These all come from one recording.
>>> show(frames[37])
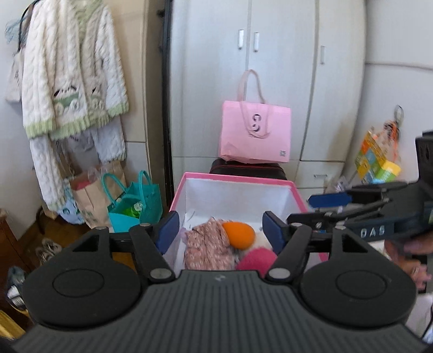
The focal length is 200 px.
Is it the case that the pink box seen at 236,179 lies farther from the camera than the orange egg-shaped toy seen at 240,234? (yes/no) yes
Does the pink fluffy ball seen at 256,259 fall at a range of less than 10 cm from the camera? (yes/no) no
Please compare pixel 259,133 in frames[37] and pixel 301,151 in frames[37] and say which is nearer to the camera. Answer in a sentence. Pixel 259,133 in frames[37] is nearer the lens.
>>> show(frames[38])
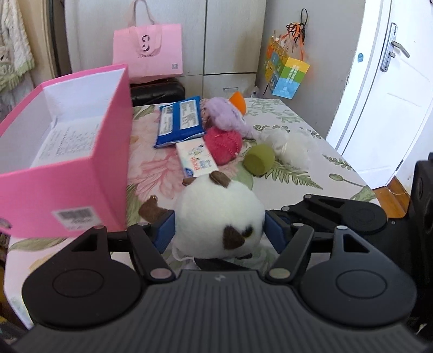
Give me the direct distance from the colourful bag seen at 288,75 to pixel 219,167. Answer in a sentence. It comes to 64.7 cm.
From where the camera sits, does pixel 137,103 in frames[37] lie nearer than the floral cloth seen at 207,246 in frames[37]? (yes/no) no
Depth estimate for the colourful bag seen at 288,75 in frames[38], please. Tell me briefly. 73.3 cm or so.
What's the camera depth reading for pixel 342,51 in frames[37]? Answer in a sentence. Its depth is about 79.4 cm.
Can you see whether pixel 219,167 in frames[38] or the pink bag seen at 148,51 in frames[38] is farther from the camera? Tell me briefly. The pink bag seen at 148,51 in frames[38].
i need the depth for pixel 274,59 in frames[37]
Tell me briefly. 82.9 cm or so.
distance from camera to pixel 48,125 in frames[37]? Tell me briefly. About 49.7 cm from the camera.
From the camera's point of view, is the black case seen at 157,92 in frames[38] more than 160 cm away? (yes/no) no
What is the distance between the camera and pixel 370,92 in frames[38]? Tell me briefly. Looks like 59.1 cm.
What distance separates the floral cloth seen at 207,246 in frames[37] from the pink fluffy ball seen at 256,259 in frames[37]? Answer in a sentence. They're about 6.9 cm apart.
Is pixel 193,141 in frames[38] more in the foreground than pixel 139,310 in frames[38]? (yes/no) no
